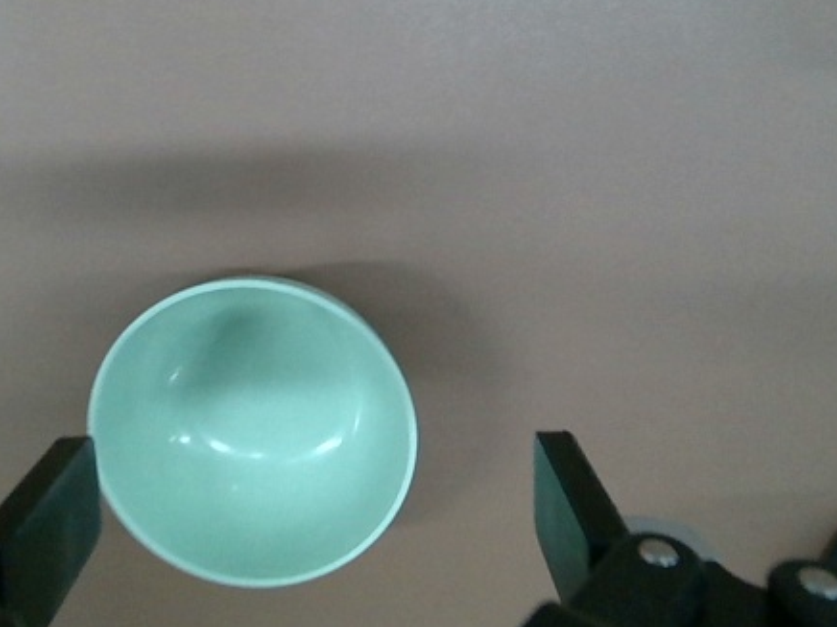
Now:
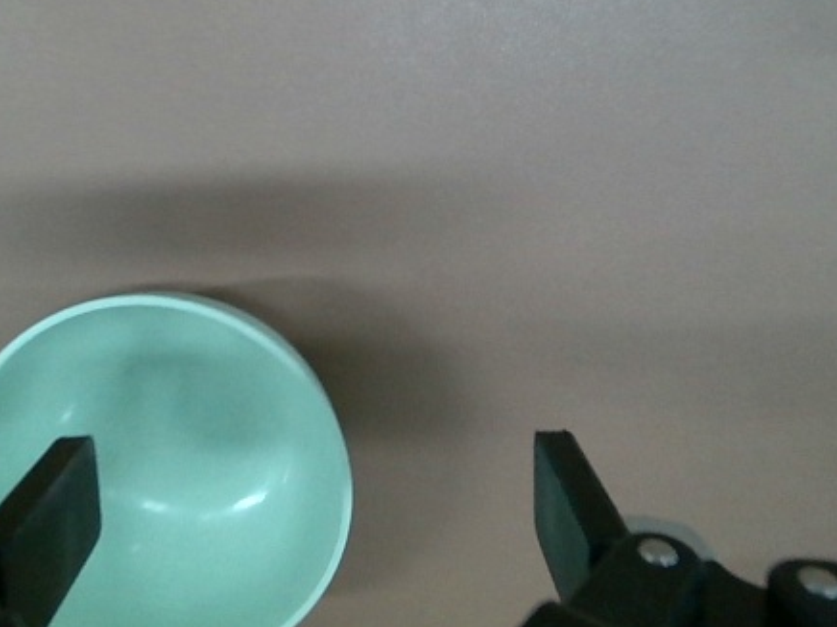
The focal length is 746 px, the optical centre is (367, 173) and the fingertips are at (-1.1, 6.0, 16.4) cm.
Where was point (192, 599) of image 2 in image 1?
[279, 528]
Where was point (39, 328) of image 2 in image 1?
[155, 310]
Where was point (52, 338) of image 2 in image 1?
[166, 313]
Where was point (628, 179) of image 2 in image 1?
[643, 172]
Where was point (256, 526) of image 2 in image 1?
[332, 467]
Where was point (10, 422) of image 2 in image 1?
[131, 383]
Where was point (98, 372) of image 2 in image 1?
[199, 341]
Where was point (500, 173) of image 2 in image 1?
[532, 164]
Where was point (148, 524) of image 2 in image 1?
[242, 467]
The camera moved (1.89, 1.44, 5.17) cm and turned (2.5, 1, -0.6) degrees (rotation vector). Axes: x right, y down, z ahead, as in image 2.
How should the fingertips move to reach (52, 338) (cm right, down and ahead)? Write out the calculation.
In image 1: (166, 313)
Lens distortion: small
Corrected for the turn = (166, 313) rotated by (-2.5, -1, 0.6) degrees = (148, 346)
Shift in x = 148 - 52 = 96 px
Pixels from centre = 148 - 367 = -219 px
Depth = (focal length * move right - pixels from centre * move ahead) / shift = (746 * 1.89 - (-219) * 5.17) / 96 = (1409.94 - (-1132.23)) / 96 = 2542.17 / 96 = 26.5 cm
Right of the camera = (x - centre x) * depth / focal length = (52 - 367) * 26.5 / 746 = -11.2 cm
Down from the camera = (y - centre y) * depth / focal length = (338 - 173) * 26.5 / 746 = 5.9 cm
From the fingertips = (right, down, depth) - fingertips = (-11.2, 5.9, 26.5) - (-1.1, 6.0, 16.4) = (-10.1, -0.1, 10.1) cm
If I closed now, would that point be between the fingertips? no
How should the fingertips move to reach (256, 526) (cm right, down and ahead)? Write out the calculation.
In image 1: (332, 467)
Lens distortion: small
Corrected for the turn = (332, 467) rotated by (-2.5, -1, 0.6) degrees = (315, 505)
Shift in x = 315 - 256 = 59 px
Pixels from centre = 315 - 367 = -52 px
Depth = (focal length * move right - pixels from centre * move ahead) / shift = (746 * 1.89 - (-52) * 5.17) / 59 = (1409.94 - (-268.84)) / 59 = 1678.78 / 59 = 28.5 cm
Right of the camera = (x - centre x) * depth / focal length = (256 - 367) * 28.5 / 746 = -4.2 cm
Down from the camera = (y - centre y) * depth / focal length = (526 - 173) * 28.5 / 746 = 13.5 cm
From the fingertips = (right, down, depth) - fingertips = (-4.2, 13.5, 28.5) - (-1.1, 6.0, 16.4) = (-3.1, 7.5, 12.1) cm
If I closed now, would that point be between the fingertips? no
